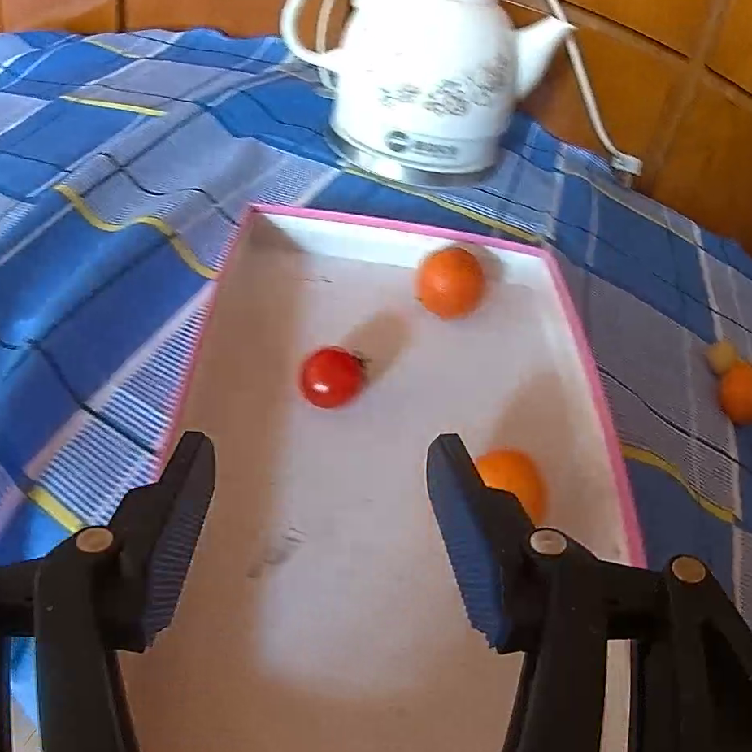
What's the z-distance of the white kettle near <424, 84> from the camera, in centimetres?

33 centimetres

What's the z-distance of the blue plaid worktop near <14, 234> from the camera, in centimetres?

27 centimetres

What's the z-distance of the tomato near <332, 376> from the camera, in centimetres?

21 centimetres

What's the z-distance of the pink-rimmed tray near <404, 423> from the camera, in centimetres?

22 centimetres

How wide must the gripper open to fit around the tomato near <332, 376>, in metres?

0.03 metres

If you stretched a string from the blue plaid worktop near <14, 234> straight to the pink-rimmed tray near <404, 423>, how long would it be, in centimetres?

25 centimetres

